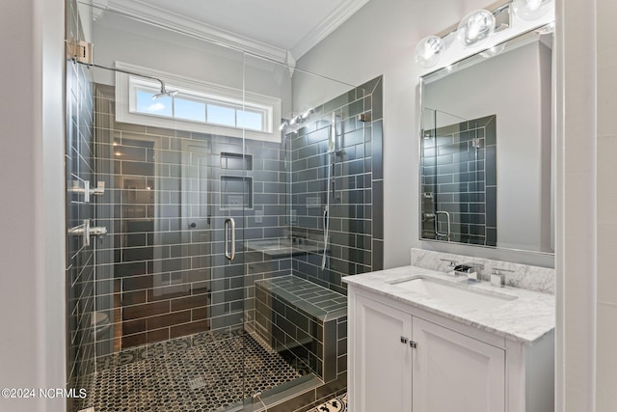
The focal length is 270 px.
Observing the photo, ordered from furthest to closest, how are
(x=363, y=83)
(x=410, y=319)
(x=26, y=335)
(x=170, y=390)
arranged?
1. (x=363, y=83)
2. (x=170, y=390)
3. (x=410, y=319)
4. (x=26, y=335)

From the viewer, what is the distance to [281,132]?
96.0 inches

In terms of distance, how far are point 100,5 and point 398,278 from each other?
280 centimetres

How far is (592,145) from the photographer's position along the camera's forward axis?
0.34 meters

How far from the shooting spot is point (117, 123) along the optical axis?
2.08m

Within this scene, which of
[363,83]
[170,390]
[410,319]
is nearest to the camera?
[410,319]

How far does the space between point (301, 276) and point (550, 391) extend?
5.96ft

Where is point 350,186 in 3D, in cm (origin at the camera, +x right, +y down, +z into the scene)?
(35, -16, 227)

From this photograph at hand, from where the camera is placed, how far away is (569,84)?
1.16 feet

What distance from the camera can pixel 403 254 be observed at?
1876 millimetres

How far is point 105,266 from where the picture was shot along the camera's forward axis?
2.11 metres

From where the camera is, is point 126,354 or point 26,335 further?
point 126,354

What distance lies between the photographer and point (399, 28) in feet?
6.20

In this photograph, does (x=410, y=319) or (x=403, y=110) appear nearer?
(x=410, y=319)

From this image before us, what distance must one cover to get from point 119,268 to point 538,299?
2.69m

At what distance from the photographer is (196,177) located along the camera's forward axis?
2.38 meters

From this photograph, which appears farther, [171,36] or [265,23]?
[265,23]

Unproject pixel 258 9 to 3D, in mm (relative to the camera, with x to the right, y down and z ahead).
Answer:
(-430, -1702, 2340)

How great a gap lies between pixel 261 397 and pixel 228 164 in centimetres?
173

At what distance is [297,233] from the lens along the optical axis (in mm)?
2494

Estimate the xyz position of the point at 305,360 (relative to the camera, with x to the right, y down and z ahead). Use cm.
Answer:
(-3, 114, 200)

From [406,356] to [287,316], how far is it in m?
1.19

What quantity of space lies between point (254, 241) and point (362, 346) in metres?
1.26
